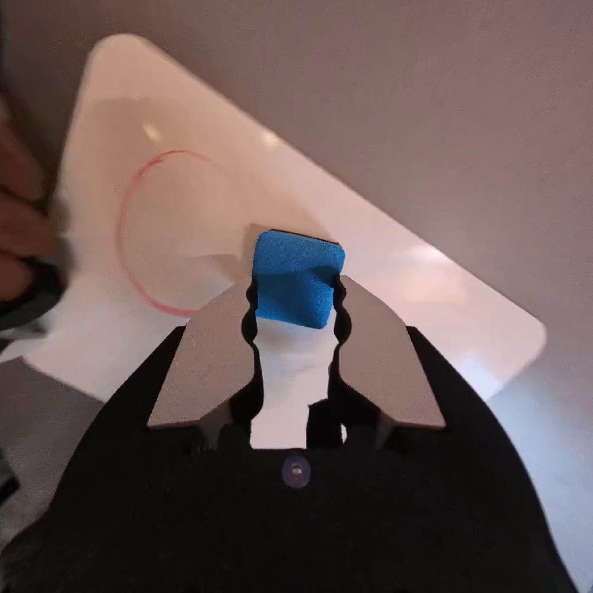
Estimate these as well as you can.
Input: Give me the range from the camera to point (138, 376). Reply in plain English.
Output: Looking through the camera, point (138, 376) is about 74 millimetres away.
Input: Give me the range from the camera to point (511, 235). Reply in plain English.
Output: Looking through the camera, point (511, 235) is about 145 millimetres away.
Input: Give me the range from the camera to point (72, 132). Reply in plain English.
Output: Looking through the camera, point (72, 132) is about 140 millimetres away.
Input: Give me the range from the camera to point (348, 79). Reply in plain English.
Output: Looking through the camera, point (348, 79) is about 125 millimetres away.
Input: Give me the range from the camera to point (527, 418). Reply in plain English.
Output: Looking through the camera, point (527, 418) is about 185 millimetres away.
